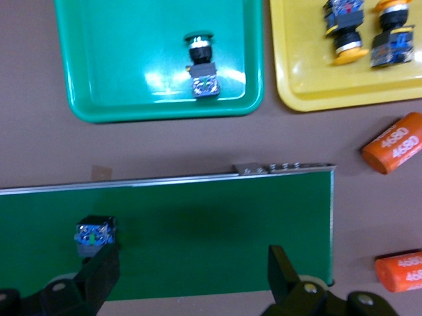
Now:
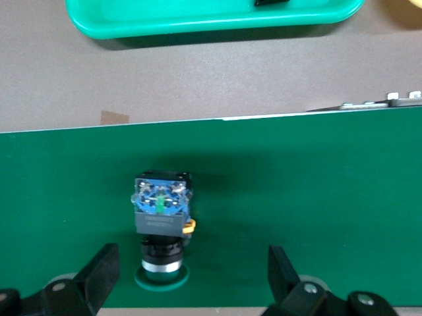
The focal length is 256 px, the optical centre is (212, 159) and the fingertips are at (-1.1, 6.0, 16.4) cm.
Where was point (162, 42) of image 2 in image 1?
[135, 121]
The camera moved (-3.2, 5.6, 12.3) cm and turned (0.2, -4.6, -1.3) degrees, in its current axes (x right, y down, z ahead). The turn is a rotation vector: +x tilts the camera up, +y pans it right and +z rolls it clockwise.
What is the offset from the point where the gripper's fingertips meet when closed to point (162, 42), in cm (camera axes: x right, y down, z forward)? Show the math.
Same point in image 1: (135, 121)
Lens distortion: small
Without the rotation = (135, 121) rotated by (-0.2, 4.6, 1.3) degrees = (158, 121)
Shift in y = 121 - 42 = 79 px
Pixels from centre = 121 - 159 = -38 px
Depth = (focal length × move down - pixels from centre × move ahead) / shift = (256 × 5.6 - (-38) × 12.3) / 79 = (1433.6 - (-467.4)) / 79 = 1901 / 79 = 24.1 cm
Right of the camera = (x - centre x) × depth / focal length = (162 - 212) × 24.1 / 256 = -4.7 cm
Down from the camera = (y - centre y) × depth / focal length = (42 - 159) × 24.1 / 256 = -11.0 cm
From the fingertips = (right, down, depth) - fingertips = (-4.7, -11.0, 24.1) - (-1.1, 6.0, 16.4) = (-3.6, -17.0, 7.7) cm
Is that point where the fingertips would close? no
